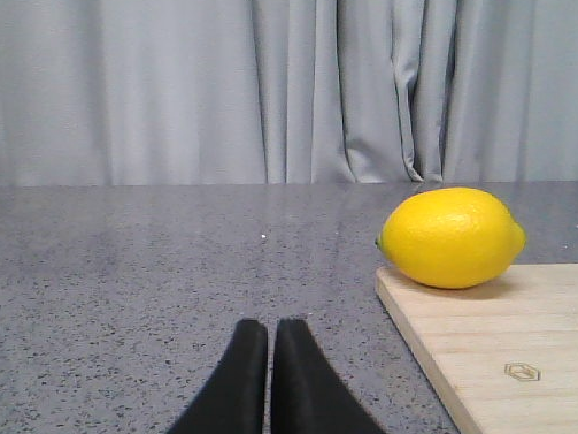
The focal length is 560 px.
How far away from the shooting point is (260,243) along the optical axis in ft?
1.697

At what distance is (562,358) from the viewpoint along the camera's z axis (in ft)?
1.013

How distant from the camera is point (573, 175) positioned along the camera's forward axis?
0.794 meters

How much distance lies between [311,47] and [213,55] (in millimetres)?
119

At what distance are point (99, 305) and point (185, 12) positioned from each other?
0.399m

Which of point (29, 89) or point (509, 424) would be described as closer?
point (509, 424)

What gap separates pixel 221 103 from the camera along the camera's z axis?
2.263ft

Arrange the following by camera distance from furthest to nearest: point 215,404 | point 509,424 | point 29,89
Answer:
point 29,89 > point 509,424 > point 215,404

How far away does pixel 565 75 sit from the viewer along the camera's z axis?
76.5 centimetres

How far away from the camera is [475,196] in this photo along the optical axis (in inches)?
14.55

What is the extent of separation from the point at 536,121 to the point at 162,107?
501 mm

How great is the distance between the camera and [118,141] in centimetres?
70.4

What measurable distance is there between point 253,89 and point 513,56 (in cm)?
33.9

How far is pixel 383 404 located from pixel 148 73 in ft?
1.728

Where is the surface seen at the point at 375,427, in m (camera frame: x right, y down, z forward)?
(0.012, 0.028, 0.078)

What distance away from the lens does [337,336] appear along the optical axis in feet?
1.183

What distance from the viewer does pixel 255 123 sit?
70.9 cm

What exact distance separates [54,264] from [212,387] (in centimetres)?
41.9

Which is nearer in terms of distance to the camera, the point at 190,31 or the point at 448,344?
the point at 448,344

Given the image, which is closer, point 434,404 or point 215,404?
point 215,404

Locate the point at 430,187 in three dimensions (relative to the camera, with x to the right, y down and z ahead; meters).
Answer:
(0.180, -0.038, 0.727)

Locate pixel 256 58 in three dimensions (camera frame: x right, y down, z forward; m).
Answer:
(-0.040, -0.197, 0.696)

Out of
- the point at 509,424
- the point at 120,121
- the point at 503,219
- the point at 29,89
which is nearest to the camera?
the point at 509,424
